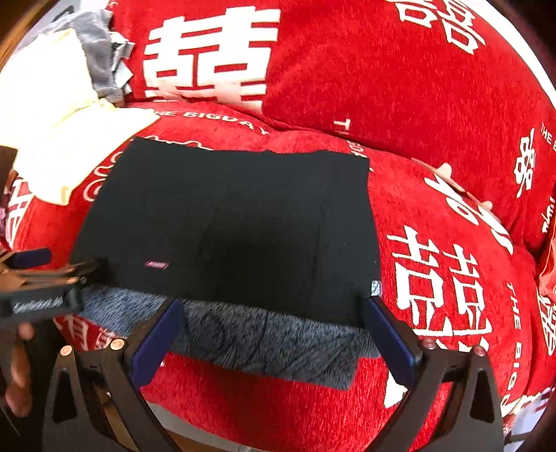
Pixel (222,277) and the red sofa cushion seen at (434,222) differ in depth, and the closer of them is pixel (222,277).
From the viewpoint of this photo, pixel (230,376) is 5.6 inches away.
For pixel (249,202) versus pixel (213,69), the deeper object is pixel (213,69).
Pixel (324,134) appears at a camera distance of 16.2 inches.
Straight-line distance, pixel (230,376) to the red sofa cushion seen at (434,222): 13.2 inches.
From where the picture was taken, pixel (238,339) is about 4.3 inches away.
